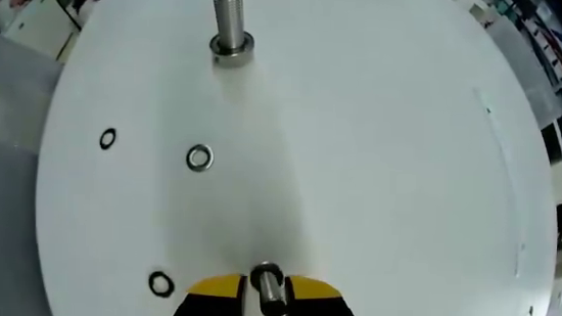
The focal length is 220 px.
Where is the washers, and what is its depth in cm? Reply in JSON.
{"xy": [198, 155], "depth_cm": 14.3}
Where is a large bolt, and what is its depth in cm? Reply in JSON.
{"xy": [229, 25], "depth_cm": 12.2}
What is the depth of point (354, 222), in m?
0.132
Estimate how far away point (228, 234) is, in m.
0.131
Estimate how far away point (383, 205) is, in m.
0.135
